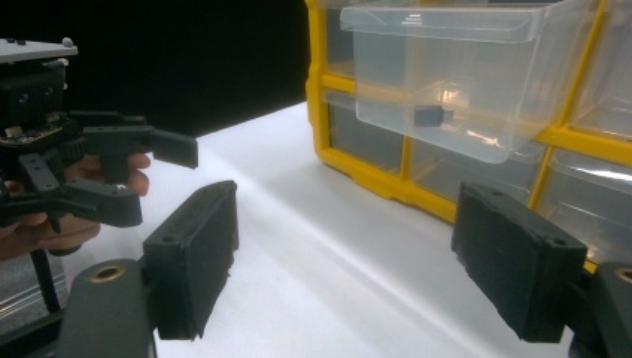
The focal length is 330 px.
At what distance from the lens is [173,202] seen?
38.6 cm

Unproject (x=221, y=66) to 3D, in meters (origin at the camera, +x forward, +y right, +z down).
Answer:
(0.550, -0.160, -0.191)

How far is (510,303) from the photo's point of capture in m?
0.076

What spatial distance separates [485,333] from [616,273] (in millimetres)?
196

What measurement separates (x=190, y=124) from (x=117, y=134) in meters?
0.319

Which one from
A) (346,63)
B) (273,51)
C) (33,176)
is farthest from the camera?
(273,51)

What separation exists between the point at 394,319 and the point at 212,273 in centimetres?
19.8

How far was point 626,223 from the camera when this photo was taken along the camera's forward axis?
21.6 centimetres

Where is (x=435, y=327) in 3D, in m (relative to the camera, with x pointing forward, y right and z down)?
(0.230, 0.086, 0.106)

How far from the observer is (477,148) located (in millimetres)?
189

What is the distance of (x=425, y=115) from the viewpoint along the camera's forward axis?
207 mm

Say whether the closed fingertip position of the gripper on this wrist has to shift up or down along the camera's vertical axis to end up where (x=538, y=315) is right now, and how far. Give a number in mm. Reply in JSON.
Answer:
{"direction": "down", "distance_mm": 23}

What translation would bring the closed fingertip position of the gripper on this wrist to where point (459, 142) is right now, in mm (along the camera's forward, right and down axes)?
(83, 78, -28)

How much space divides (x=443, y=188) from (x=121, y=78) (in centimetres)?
46.2

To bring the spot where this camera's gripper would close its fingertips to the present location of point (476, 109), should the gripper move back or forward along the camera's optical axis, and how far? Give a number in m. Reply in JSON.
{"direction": "forward", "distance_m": 0.070}

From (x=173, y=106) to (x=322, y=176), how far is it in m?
0.288

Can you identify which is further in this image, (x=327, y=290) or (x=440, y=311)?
(x=327, y=290)

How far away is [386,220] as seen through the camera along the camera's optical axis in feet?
1.097

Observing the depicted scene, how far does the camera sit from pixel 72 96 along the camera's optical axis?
0.444m

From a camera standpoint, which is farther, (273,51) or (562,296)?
(273,51)

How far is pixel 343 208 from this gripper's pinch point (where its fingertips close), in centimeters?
24.7

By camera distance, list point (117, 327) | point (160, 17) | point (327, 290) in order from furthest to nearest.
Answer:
point (160, 17) → point (327, 290) → point (117, 327)

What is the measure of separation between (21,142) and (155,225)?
16.5cm

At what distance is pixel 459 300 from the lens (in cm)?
24.8

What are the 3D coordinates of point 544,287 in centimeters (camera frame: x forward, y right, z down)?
(6.8, 4.9, 2.3)

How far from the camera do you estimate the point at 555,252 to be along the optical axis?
0.215ft

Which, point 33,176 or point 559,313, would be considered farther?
point 33,176
